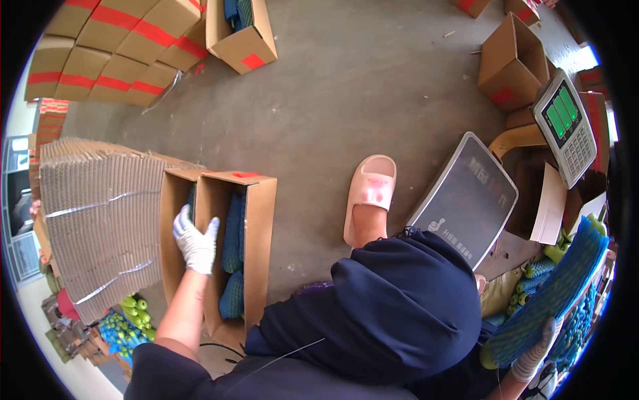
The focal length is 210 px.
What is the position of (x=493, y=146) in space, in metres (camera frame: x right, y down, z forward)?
(0.530, -0.136, 0.405)

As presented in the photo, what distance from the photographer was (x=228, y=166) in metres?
0.609

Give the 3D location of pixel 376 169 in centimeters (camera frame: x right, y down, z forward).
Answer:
(16.5, -6.2, 50.2)

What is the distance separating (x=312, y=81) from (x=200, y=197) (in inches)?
17.24

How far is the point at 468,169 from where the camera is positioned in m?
0.406

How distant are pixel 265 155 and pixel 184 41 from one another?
0.496 meters

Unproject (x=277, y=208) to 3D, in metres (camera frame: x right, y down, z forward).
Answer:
(-0.100, 0.044, 0.611)

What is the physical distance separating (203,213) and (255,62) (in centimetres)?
45.4

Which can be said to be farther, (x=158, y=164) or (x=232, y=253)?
(x=232, y=253)

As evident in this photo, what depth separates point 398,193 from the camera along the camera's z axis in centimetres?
53.4

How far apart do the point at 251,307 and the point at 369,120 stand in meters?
0.588

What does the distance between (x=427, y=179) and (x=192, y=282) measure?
0.624 m

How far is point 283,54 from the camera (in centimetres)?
53.2

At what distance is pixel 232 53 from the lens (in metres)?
0.432

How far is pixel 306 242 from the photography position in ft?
1.969

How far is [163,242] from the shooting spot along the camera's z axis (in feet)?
1.560

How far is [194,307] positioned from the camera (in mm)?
285

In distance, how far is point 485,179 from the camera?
1.302 feet

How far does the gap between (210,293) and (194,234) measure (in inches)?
9.42
